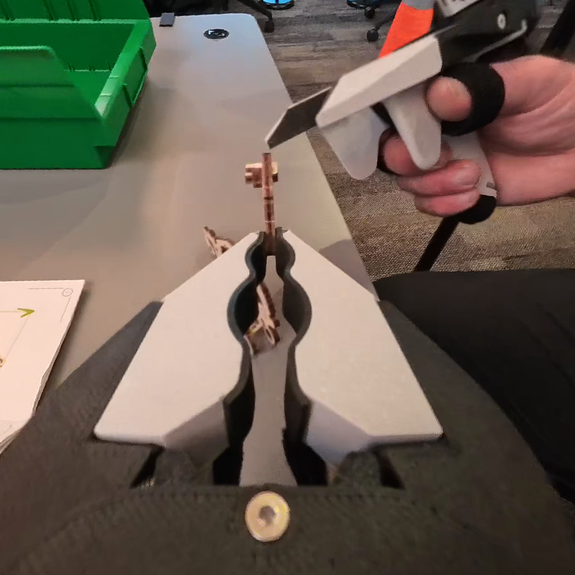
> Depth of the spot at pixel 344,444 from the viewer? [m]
0.068 m.
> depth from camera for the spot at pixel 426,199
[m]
0.239 m.
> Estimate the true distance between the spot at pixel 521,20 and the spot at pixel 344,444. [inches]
8.4 in.
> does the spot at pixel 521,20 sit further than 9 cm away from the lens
Yes.
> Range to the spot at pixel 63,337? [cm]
20.6 cm.
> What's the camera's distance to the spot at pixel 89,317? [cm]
21.9 cm.
